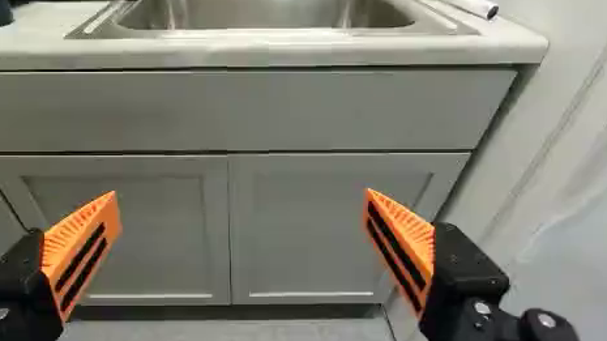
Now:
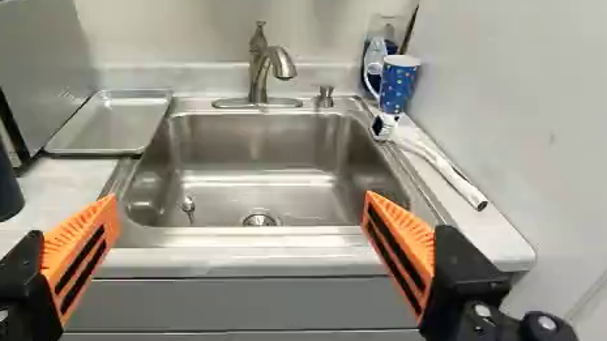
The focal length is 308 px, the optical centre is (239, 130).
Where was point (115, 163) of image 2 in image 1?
[107, 4]
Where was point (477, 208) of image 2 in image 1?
[486, 17]
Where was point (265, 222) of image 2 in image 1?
hidden
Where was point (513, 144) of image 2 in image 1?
out of view
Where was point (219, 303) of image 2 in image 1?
[218, 106]
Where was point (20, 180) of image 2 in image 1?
[9, 5]
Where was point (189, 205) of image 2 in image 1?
hidden
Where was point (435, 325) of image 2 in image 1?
on the gripper
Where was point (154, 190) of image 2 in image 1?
hidden
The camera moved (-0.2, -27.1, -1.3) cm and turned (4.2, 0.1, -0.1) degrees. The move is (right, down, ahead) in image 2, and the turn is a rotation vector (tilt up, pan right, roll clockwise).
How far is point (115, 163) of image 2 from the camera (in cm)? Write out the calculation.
Match in image 1: (107, 4)
Lens distortion: small
Without the rotation = (107, 4) rotated by (-4.2, -0.1, 0.1) degrees = (110, 29)
Disparity in y = 29 − 163 = -134 px
Pixels from centre = 29 − 130 = -101 px
Depth = (focal length × move down − pixels from centre × move ahead) / disparity = (308 × (-27.1) − (-101) × (-1.3)) / (-134) = (-8346.8 − 131.3) / (-134) = -8478.1 / (-134) = 63.3 cm
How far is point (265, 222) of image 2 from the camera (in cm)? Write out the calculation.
Match in image 1: hidden, so can't triangulate
Estimated depth ≈ 75.8 cm
